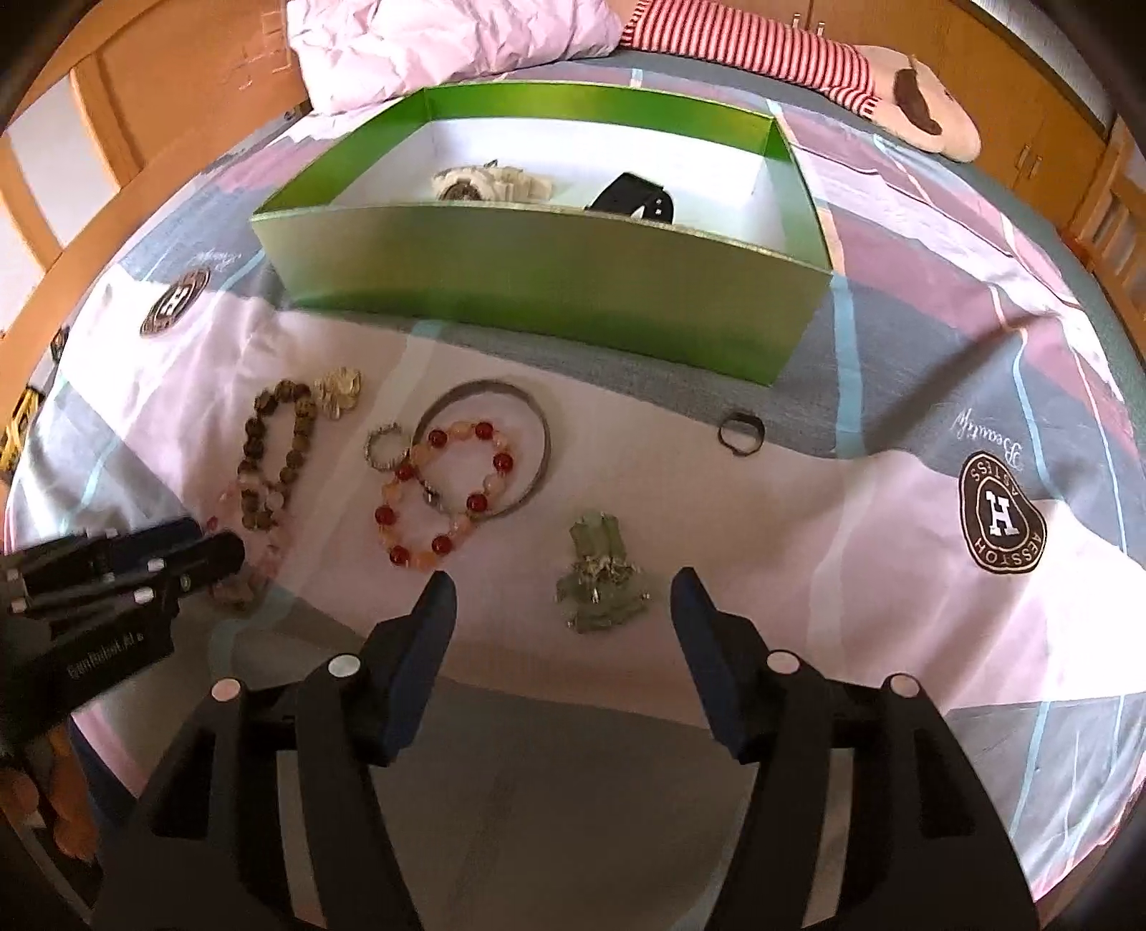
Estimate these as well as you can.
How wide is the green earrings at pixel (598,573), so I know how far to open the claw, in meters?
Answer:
Around 0.028m, I'd say.
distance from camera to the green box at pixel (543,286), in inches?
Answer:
Estimated at 6.8in.
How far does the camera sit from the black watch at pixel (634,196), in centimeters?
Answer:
It's roughly 16.7cm from the lens.
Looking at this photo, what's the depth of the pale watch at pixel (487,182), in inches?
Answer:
Looks like 8.5in.
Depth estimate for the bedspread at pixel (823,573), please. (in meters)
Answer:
The camera is 0.152m from the bedspread at pixel (823,573).
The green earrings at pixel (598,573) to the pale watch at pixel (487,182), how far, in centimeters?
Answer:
Roughly 22.0cm.
